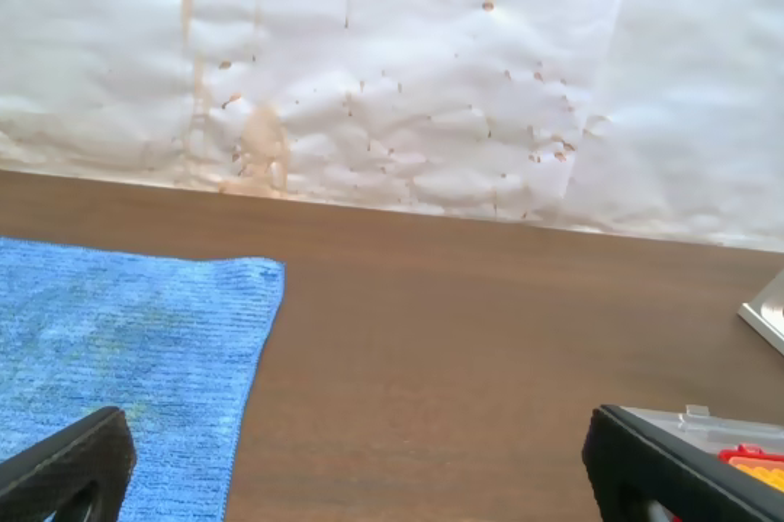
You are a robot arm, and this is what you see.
So is the cloth @ (52, 331) left of the fingers, or right of them? Tell me briefly.

Going by the photo, left.

Robot self-check: advance 0.28m in gripper direction; still short of the cloth @ (52, 331)?

nope

